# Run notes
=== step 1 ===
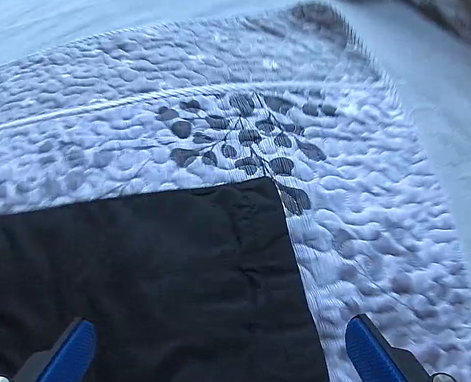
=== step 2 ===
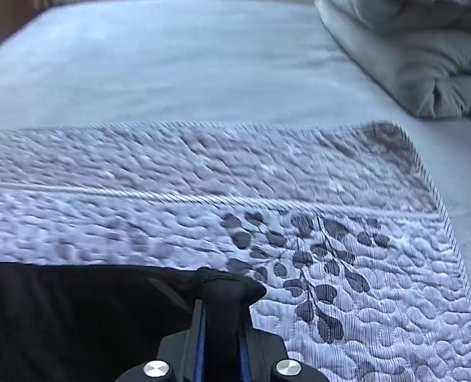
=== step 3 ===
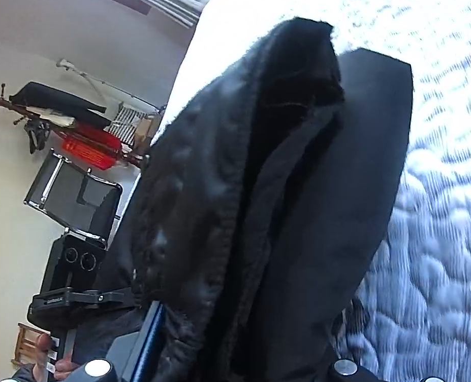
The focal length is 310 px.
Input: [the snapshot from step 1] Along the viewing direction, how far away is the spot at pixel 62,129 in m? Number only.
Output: 0.301
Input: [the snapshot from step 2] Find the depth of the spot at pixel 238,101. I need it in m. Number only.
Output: 0.556
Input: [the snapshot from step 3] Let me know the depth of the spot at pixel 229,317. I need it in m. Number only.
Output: 0.081
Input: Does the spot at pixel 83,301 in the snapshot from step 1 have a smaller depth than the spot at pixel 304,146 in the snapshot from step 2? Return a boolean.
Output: True
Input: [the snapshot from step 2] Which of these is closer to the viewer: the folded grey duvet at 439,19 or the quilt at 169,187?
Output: quilt
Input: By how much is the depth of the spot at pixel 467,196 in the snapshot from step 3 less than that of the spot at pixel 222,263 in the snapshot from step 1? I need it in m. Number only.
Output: 0.111
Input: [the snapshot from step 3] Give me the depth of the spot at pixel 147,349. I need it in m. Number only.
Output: 0.081
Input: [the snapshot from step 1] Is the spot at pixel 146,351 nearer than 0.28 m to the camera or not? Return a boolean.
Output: True
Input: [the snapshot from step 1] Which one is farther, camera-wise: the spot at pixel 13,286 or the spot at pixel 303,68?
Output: spot at pixel 303,68
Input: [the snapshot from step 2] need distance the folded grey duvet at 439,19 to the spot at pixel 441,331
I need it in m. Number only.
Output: 0.584
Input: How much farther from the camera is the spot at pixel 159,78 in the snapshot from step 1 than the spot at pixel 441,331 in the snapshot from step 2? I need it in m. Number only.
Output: 0.085
